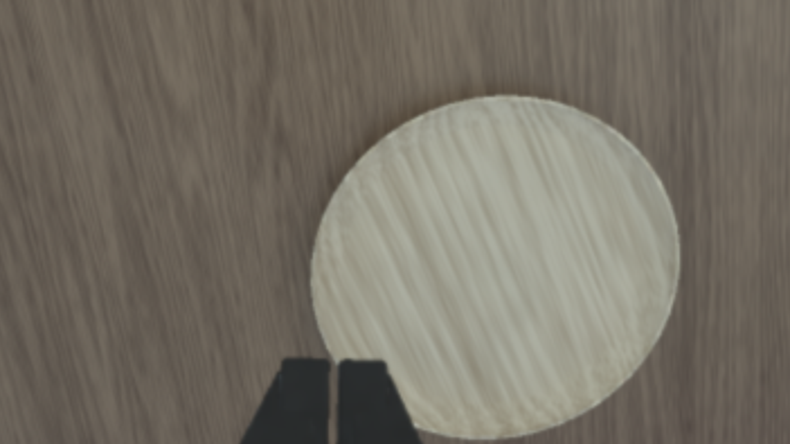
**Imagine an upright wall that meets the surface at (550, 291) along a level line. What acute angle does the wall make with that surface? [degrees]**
Around 90 deg.

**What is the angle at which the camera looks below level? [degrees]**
Around 70 deg.

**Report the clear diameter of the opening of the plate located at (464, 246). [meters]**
Around 0.144 metres.

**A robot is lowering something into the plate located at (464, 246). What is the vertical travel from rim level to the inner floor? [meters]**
Around 0.008 metres.

